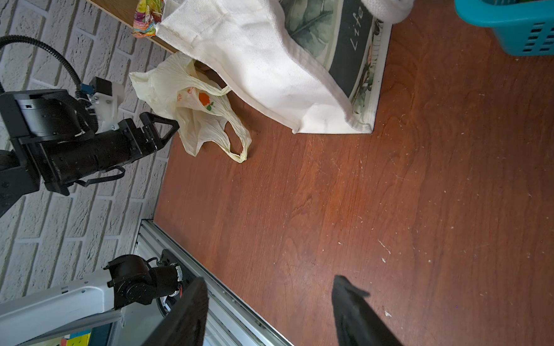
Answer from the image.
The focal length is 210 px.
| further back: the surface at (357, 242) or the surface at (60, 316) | the surface at (60, 316) |
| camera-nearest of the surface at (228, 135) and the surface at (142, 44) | the surface at (228, 135) |
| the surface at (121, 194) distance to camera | 67.6 cm |
